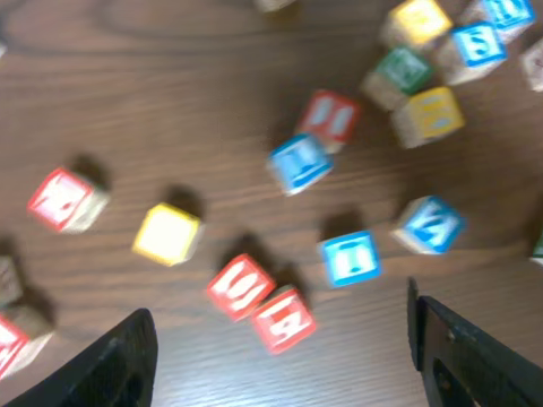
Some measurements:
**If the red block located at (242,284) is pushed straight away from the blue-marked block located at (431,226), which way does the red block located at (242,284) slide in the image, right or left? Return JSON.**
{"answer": "left"}

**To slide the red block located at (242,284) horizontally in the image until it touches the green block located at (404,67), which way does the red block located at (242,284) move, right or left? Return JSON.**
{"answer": "right"}

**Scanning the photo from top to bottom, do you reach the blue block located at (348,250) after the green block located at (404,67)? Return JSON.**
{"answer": "yes"}

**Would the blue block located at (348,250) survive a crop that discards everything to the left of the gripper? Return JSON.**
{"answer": "yes"}

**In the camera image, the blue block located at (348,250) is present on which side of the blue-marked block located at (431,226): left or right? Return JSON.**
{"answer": "left"}

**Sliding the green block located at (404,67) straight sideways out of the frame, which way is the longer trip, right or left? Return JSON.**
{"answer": "left"}

